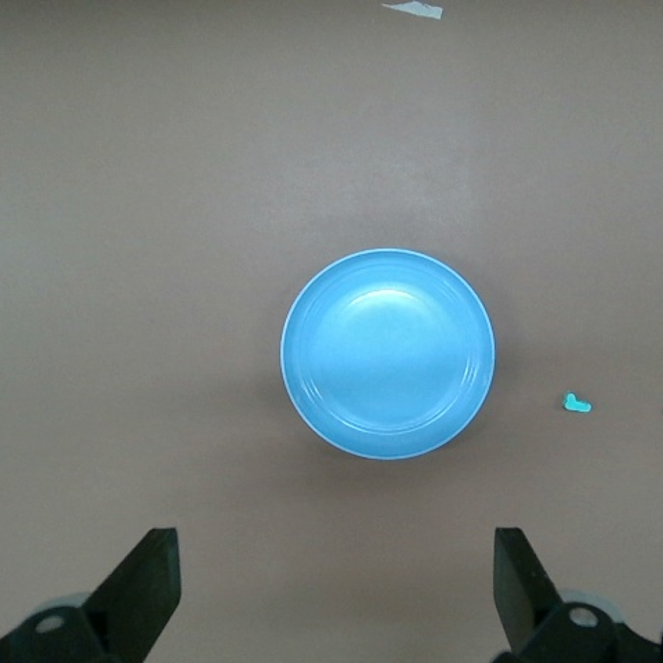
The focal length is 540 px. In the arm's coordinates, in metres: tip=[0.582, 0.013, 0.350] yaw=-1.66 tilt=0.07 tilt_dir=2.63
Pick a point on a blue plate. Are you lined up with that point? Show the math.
Blue plate: at (387, 337)
Going straight down, the gripper lands at: (371, 346)
Offset right in the picture ≈ 0.014 m
Offset up in the picture ≈ 0.008 m
Picture right, in the arm's axes = (cos(yaw), sin(yaw)) = (cos(-1.66), sin(-1.66)) = (-0.089, -0.996)
Picture up, in the arm's axes = (-sin(yaw), cos(yaw)) = (0.996, -0.089)
Move = offset right × picture right + offset up × picture up = 0.014 × (-0.089, -0.996) + 0.008 × (0.996, -0.089) = (0.007, -0.015) m
Goal = tip + move = (0.582, 0.013) + (0.007, -0.015) = (0.589, -0.002) m
Length of the move = √(0.007² + (-0.015)²) = 0.017 m
Lined up (within 0.02 m)? 0.017 < 0.02, so yes
